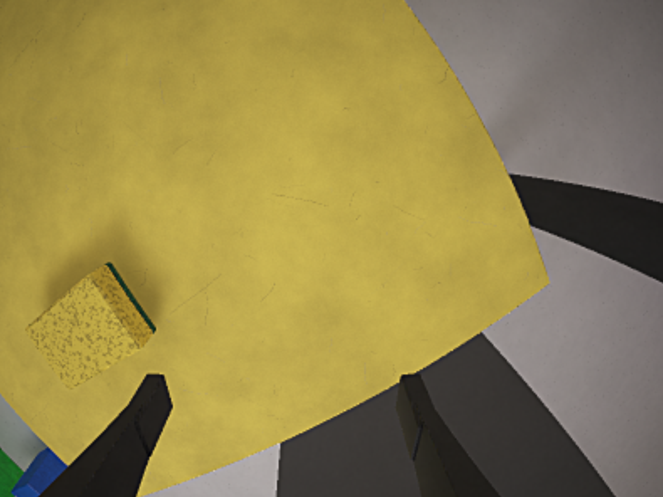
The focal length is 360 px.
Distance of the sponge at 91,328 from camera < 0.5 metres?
yes

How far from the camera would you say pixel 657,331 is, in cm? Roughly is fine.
115 centimetres

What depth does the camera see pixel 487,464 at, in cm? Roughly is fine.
45 centimetres

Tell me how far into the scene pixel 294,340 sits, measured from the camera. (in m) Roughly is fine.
0.25 metres

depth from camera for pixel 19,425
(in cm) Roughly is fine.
106 centimetres

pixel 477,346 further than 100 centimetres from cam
no

